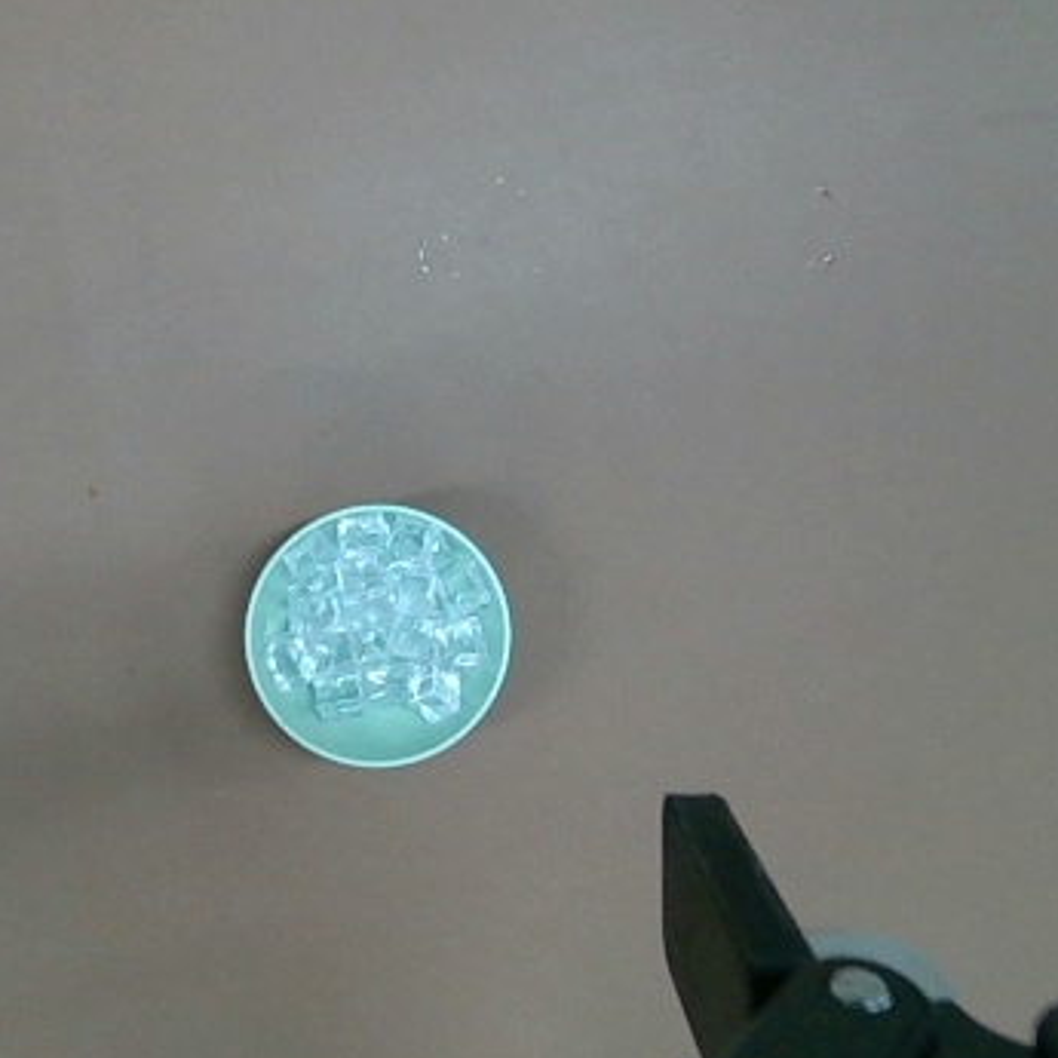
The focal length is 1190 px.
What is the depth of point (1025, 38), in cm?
64.9
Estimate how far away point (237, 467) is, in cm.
64.4
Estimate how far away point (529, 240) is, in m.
0.645
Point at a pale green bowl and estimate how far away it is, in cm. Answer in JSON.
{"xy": [280, 697], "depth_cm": 60.6}
